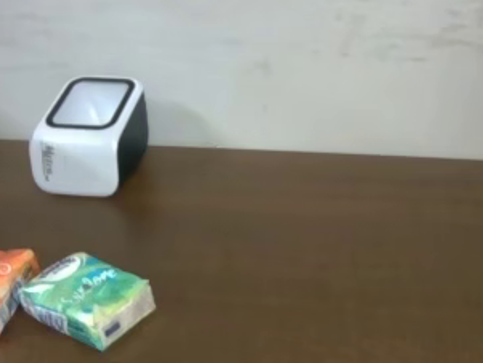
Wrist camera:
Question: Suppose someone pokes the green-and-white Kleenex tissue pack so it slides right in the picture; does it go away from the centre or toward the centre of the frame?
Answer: toward the centre

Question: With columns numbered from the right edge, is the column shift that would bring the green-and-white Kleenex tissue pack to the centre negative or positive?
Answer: negative

